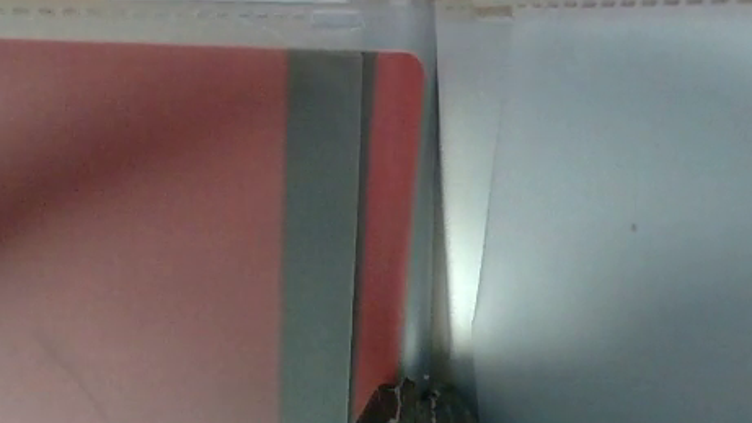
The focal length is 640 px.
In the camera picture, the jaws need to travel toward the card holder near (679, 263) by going up.
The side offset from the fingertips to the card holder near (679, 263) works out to 0.027 m right.
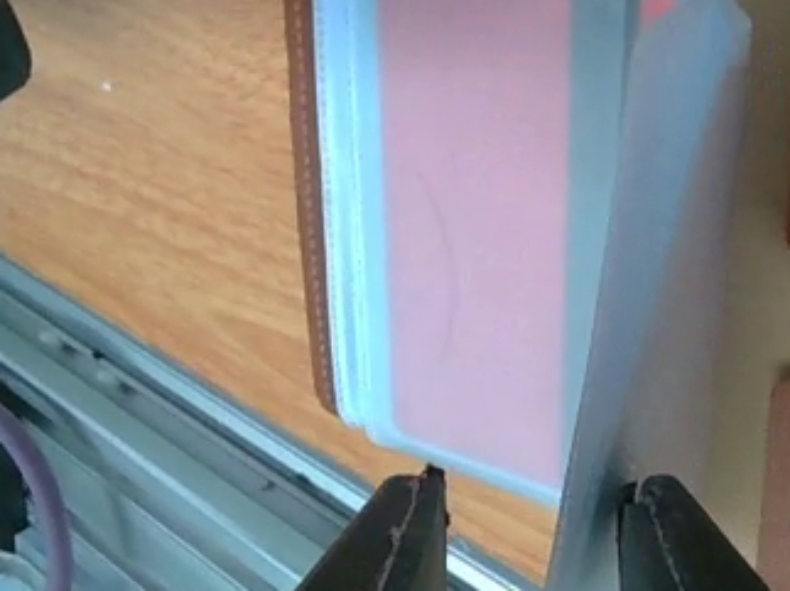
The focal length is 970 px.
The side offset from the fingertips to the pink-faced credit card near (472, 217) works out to 0.010 m left.
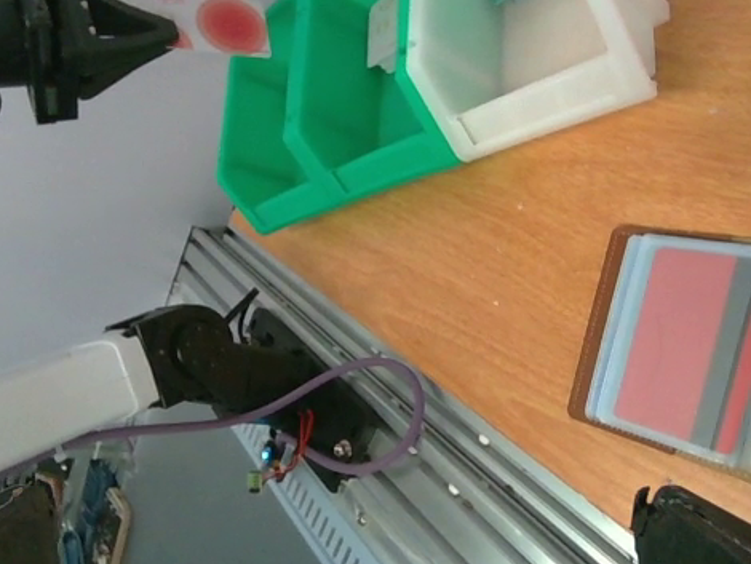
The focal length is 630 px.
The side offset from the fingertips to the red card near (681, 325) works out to 0.154 m right.
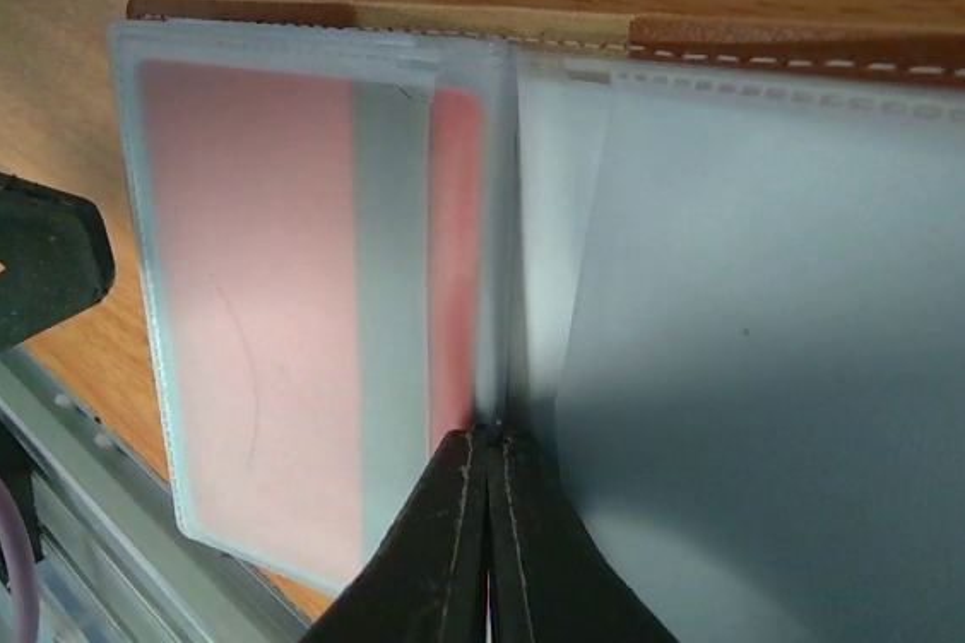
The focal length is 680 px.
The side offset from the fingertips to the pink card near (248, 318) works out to 0.038 m left.
